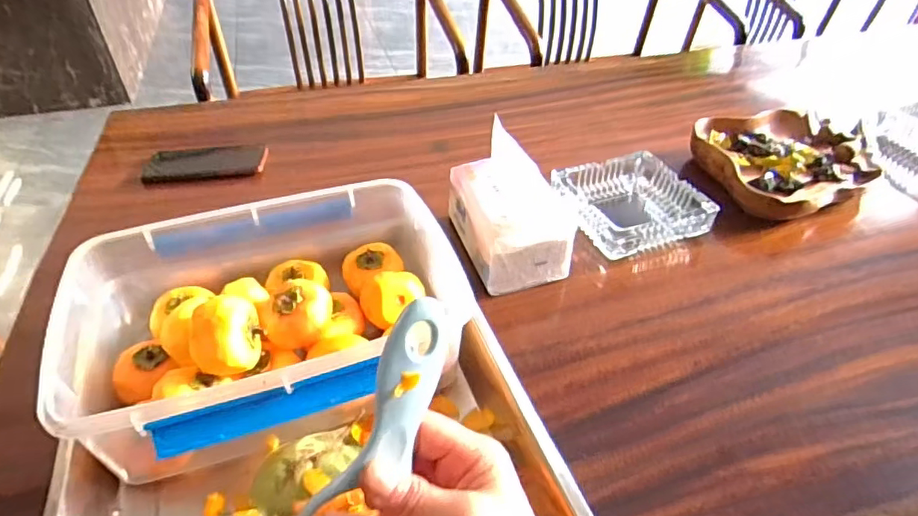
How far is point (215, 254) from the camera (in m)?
0.43
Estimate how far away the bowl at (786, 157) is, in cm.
78.3
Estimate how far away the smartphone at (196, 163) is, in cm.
79.5
